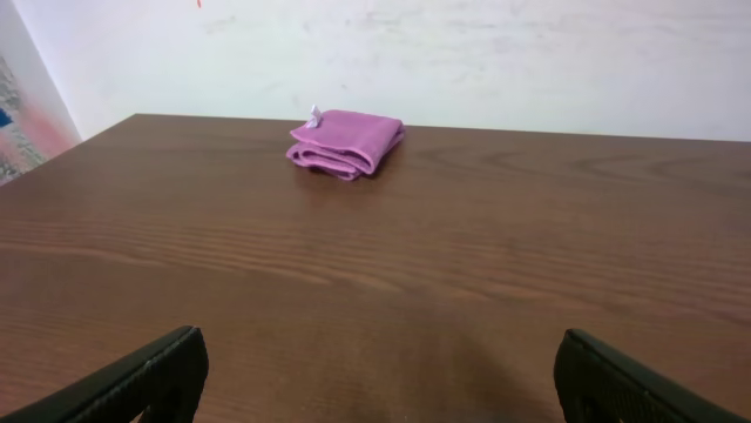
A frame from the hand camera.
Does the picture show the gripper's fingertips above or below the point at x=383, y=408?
Above.
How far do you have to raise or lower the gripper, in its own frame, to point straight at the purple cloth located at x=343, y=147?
Down by 5.8 centimetres.
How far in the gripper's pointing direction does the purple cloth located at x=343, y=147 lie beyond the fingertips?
Around 36.9 centimetres.
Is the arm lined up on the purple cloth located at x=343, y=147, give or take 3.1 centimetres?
No.
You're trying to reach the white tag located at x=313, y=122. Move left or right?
Left.
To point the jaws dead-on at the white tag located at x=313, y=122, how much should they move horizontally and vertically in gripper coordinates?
Left by 8.6 centimetres, down by 4.3 centimetres.
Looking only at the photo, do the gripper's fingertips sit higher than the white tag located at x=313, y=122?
No.
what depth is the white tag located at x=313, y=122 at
Around 50.0 centimetres.
